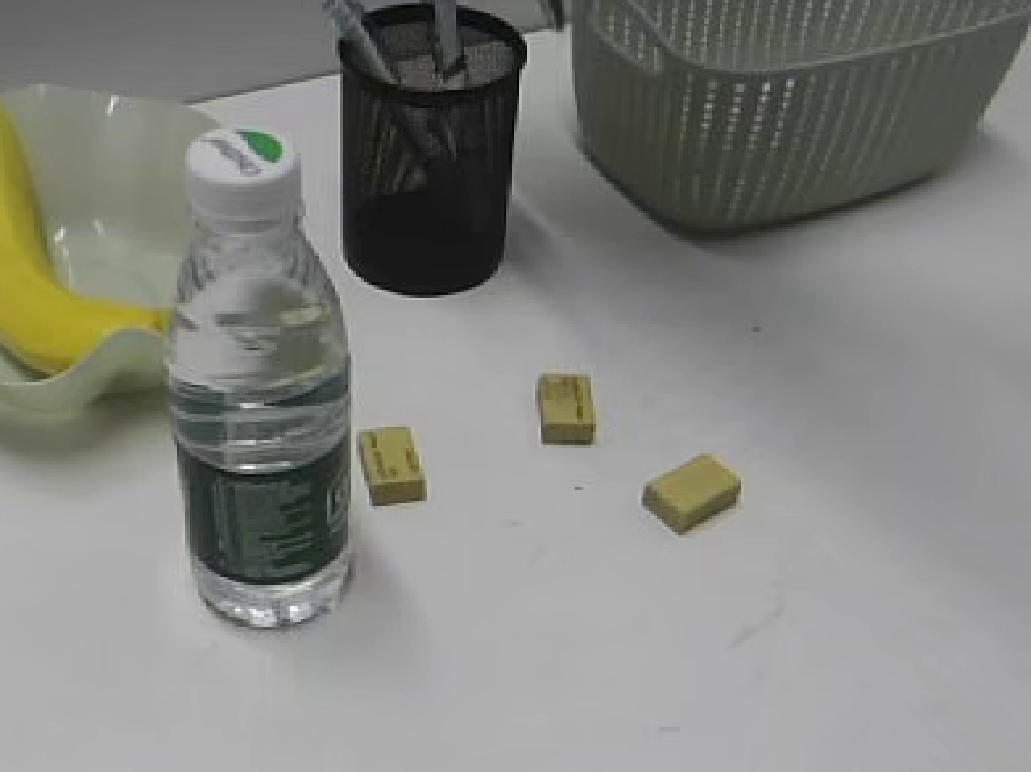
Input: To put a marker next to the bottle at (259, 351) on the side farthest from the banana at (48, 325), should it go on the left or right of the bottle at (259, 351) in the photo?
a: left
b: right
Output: b
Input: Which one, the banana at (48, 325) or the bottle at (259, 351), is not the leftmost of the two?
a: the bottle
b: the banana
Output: a
